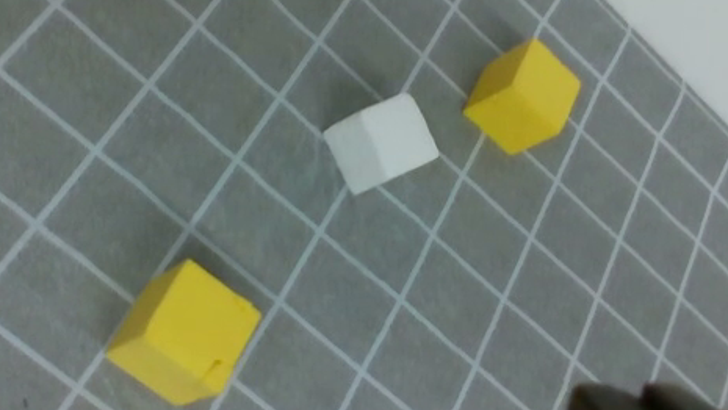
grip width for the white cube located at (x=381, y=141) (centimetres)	4
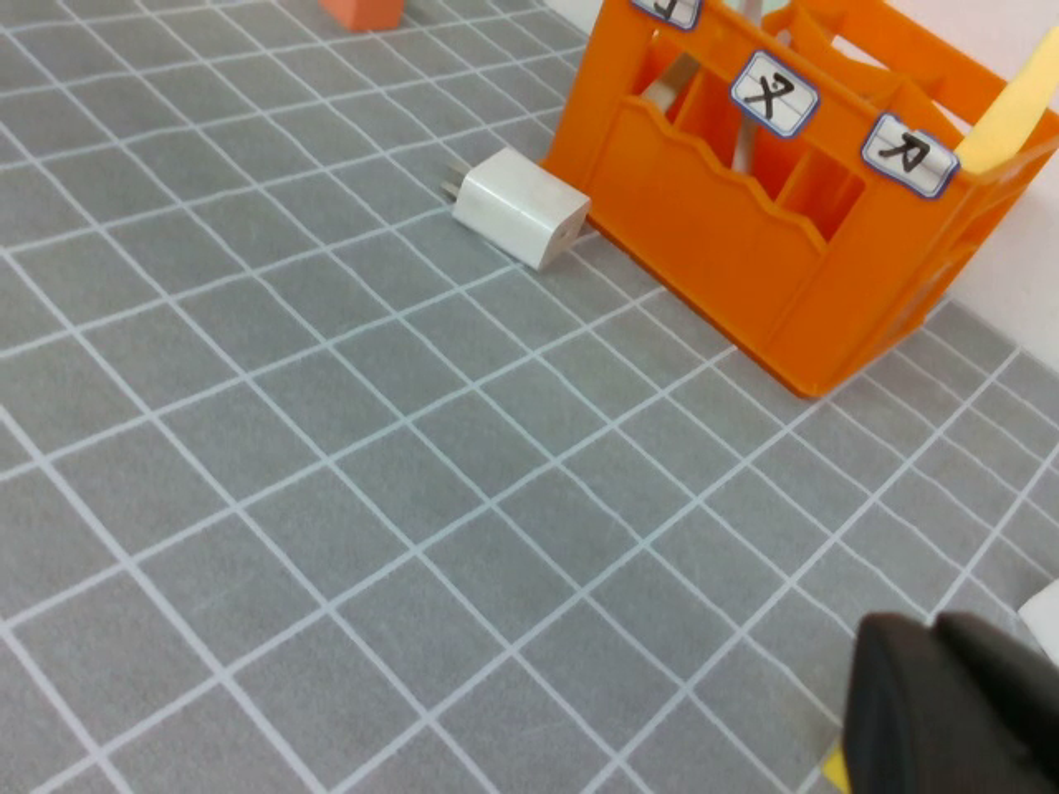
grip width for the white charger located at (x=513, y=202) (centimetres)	6
